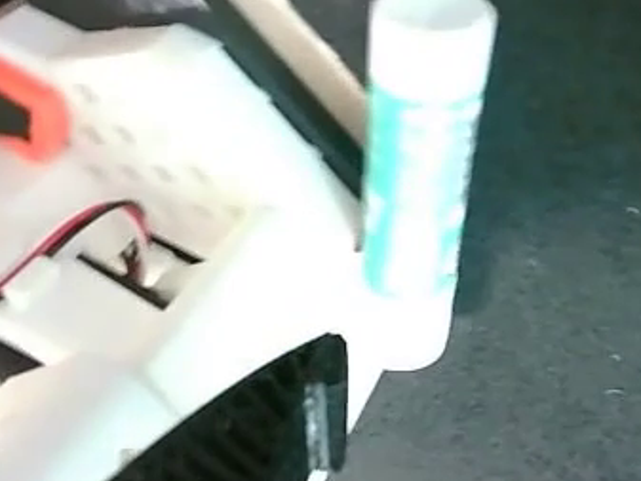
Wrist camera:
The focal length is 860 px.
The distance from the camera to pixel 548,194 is 164 millimeters.
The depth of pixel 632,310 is 172 millimeters.
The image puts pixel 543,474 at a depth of 213 millimeters.
